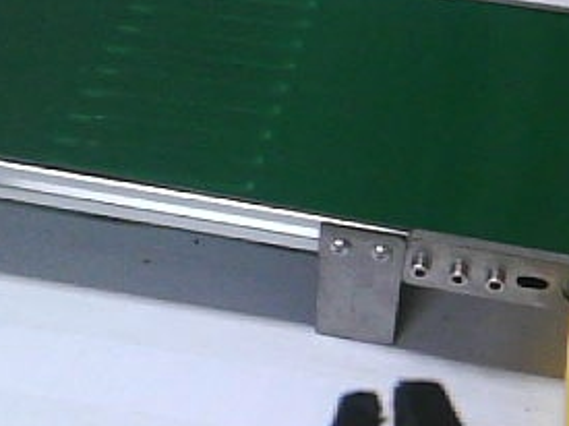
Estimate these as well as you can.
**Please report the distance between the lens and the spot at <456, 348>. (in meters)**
0.43 m.

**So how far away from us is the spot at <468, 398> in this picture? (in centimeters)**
41 cm.

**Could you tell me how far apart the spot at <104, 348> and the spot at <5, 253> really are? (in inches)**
3 in.

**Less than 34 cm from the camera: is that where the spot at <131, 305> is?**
Nope.

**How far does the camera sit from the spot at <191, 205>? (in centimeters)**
39 cm.

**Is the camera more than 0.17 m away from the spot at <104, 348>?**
Yep.

